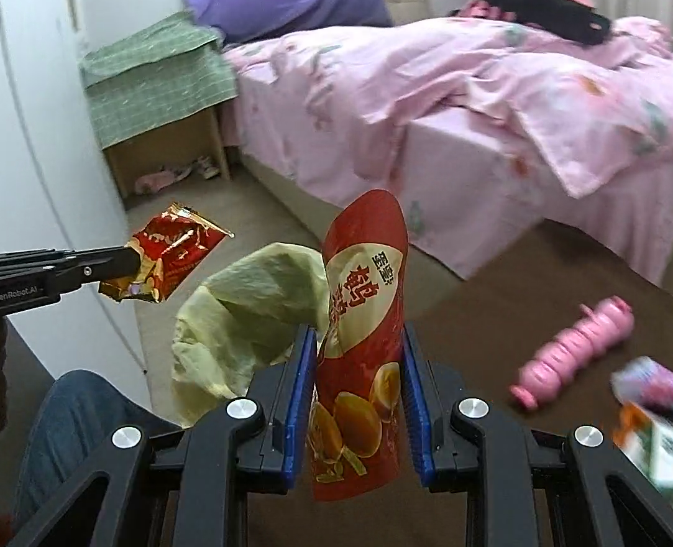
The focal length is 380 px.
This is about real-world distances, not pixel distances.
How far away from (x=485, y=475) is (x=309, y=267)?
1.327ft

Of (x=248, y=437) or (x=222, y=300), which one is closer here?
(x=248, y=437)

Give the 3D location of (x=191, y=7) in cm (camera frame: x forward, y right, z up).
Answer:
(152.8, -77.4, 134.8)

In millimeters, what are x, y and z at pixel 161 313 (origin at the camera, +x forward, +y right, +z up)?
(1170, -576, -140)

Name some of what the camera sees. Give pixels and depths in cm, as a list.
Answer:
- pink segmented toy (572, 352): 27.0 cm
- tabletop (572, 313): 32.3 cm
- upright red snack pouch (364, 321): 9.7 cm

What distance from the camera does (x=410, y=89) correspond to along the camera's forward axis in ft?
2.03

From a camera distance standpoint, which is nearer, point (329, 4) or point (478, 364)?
point (478, 364)

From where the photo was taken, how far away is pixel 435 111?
2.031ft

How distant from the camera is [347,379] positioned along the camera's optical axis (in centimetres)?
9.7

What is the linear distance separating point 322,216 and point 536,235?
824 millimetres

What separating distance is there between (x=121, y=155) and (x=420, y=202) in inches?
69.76

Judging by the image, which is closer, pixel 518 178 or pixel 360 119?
pixel 518 178

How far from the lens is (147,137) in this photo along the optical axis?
1.79m

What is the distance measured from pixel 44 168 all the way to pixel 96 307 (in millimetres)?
339

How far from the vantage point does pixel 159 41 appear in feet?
4.41

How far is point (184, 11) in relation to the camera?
1.54m

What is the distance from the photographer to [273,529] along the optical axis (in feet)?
0.71

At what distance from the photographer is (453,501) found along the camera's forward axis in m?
0.22
